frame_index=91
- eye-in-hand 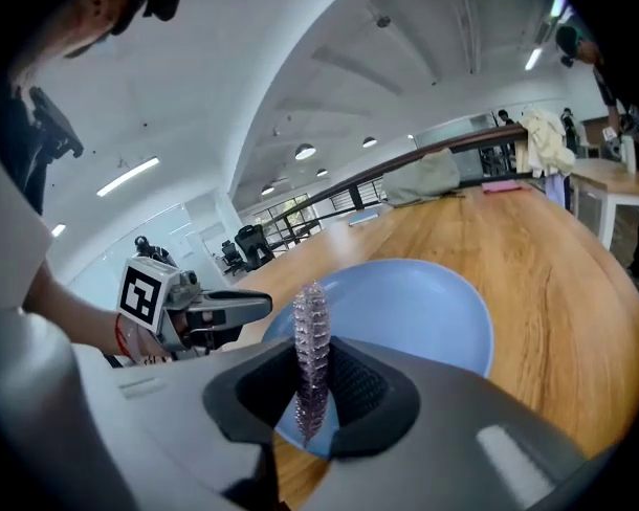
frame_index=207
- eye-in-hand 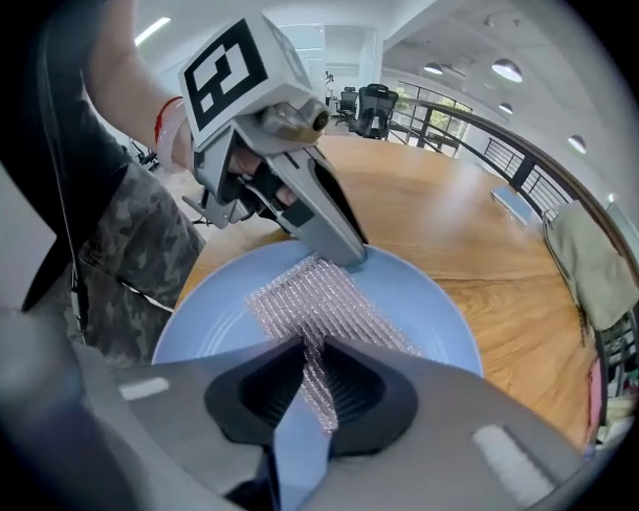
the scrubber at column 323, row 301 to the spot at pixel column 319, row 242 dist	2 inches
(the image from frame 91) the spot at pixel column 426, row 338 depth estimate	5 inches
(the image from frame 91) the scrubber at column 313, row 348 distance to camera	3 inches
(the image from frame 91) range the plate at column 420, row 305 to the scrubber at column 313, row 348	6 inches
